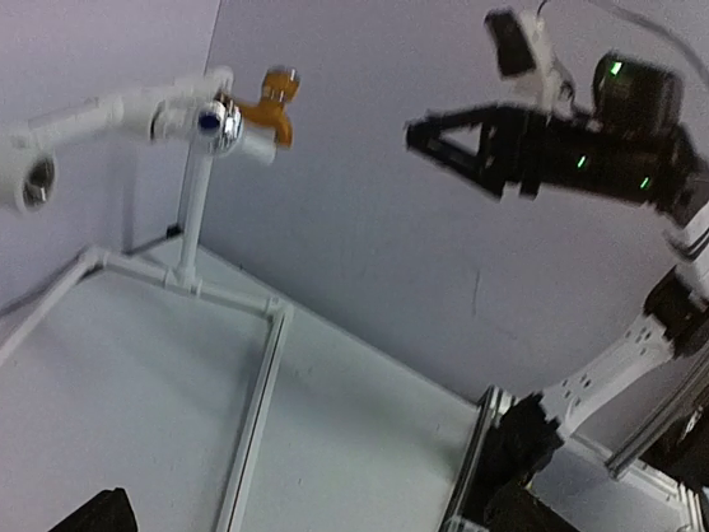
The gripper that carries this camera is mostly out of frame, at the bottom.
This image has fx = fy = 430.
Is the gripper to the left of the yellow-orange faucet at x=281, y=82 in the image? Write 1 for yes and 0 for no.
0
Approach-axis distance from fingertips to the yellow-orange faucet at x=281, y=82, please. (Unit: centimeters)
41.6
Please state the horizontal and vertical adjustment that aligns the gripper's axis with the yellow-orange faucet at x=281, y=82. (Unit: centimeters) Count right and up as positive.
-4.0, 11.2
